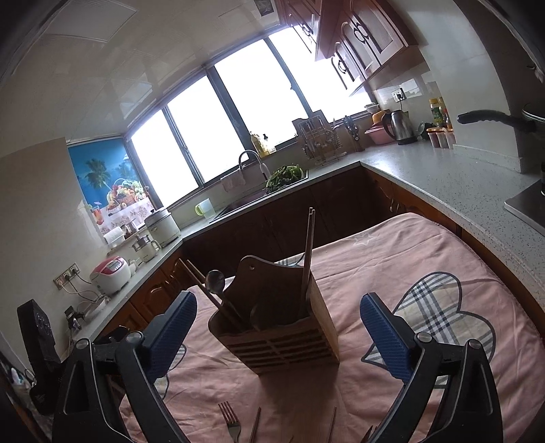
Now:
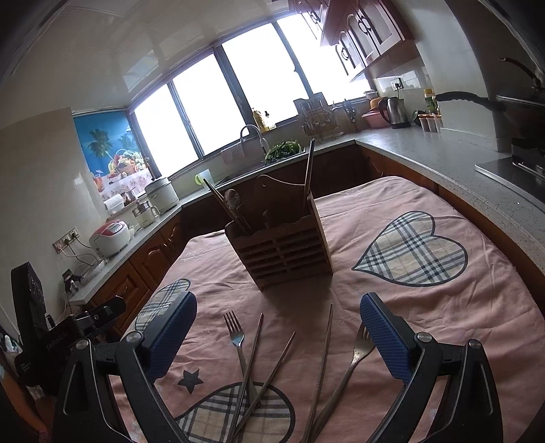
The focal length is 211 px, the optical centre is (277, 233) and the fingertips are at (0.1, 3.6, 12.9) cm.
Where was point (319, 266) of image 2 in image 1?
[323, 359]
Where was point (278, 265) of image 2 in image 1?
[274, 359]
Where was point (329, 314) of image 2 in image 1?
[332, 419]
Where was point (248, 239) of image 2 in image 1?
[237, 337]
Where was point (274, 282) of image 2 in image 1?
[271, 370]
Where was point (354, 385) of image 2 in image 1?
out of view
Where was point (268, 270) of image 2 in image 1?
[263, 362]
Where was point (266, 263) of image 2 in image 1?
[260, 357]
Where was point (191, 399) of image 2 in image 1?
out of view
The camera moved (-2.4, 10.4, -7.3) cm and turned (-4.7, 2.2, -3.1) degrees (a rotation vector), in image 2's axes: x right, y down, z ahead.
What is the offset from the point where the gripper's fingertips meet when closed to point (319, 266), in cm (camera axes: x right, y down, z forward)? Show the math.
Match in image 1: (323, 359)
Lens distortion: too large to triangulate
Depth ≈ 34.2 cm
Right of the camera ≈ 7.1 cm
Down from the camera ≈ 5.5 cm
From the fingertips = (right, down, depth) - fingertips = (7.1, 5.5, 34.2) - (0.1, 3.6, 12.9) = (7.0, 1.9, 21.3) cm
Between the fingers? no
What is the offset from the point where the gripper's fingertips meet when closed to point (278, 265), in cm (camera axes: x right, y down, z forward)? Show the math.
Match in image 1: (274, 359)
Lens distortion: too large to triangulate
Depth ≈ 35.2 cm
Right of the camera = (x - centre x) · depth / focal length = (278 - 277) · 35.2 / 211 = 0.2 cm
Down from the camera = (y - centre y) · depth / focal length = (265 - 233) · 35.2 / 211 = 5.3 cm
From the fingertips = (right, down, depth) - fingertips = (0.2, 5.3, 35.2) - (0.1, 3.6, 12.9) = (0.1, 1.7, 22.3) cm
Between the fingers? no
